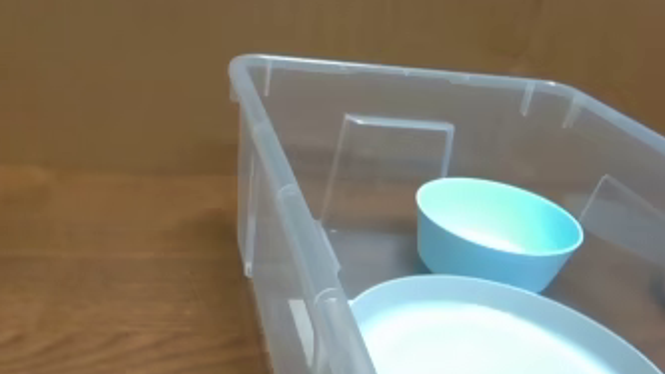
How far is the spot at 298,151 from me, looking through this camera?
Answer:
That's 50.9 cm.
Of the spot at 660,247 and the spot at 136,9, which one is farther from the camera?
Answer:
The spot at 136,9.
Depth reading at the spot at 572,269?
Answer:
50.6 cm from the camera.
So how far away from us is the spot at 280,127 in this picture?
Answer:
49.7 cm from the camera.
